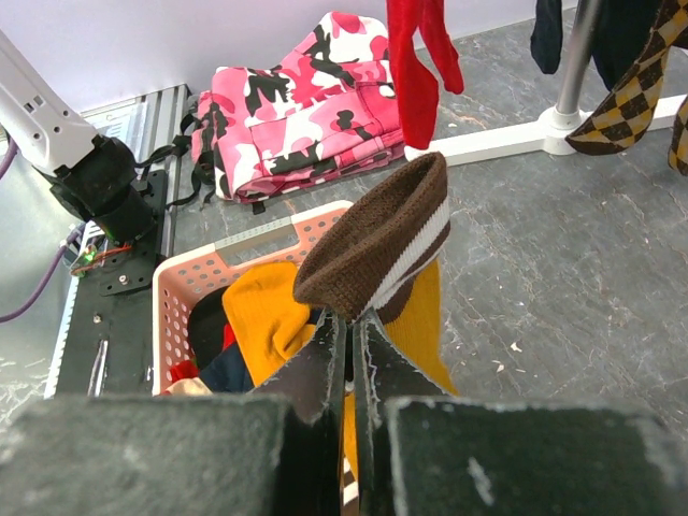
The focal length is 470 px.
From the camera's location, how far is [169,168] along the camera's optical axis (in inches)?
26.59

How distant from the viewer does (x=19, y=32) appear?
0.70 meters

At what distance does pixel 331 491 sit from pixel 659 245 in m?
0.50

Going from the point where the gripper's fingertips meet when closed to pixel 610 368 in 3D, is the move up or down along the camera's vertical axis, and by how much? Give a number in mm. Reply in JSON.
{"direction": "down", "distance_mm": 79}

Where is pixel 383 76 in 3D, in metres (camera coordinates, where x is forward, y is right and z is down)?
(0.645, 0.055, -0.252)

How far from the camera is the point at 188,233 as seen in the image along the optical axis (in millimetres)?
596

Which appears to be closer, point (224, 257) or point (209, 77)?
point (224, 257)

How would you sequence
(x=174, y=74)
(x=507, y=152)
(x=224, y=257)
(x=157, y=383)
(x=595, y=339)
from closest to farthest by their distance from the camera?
1. (x=157, y=383)
2. (x=595, y=339)
3. (x=224, y=257)
4. (x=507, y=152)
5. (x=174, y=74)

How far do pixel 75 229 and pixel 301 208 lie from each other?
0.32 metres

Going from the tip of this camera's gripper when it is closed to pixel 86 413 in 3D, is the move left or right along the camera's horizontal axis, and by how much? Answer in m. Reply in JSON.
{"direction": "left", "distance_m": 0.021}

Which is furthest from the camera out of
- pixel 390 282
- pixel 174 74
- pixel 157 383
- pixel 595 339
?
pixel 174 74

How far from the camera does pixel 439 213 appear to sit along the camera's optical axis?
130 mm

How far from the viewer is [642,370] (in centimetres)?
39.0

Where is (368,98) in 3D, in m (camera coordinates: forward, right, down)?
(0.617, 0.033, -0.212)

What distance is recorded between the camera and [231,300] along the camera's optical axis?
1.544 ft

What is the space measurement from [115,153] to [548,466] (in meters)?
0.56

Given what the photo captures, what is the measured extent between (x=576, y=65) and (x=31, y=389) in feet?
2.18

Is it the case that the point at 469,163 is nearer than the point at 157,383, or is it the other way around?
the point at 157,383

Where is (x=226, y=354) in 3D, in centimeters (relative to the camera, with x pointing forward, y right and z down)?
(42.7, -10.7, 8.8)

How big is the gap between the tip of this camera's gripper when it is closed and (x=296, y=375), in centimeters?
6.3

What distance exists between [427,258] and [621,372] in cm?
35.0

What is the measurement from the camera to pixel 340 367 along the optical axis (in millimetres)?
95

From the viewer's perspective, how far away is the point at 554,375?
40.4 centimetres

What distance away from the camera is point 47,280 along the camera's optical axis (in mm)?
573

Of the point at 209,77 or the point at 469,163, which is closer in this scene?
the point at 469,163

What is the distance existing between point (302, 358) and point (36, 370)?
0.55 meters

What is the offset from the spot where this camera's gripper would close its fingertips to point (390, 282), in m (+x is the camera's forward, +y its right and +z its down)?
(-0.023, 0.010, -0.011)
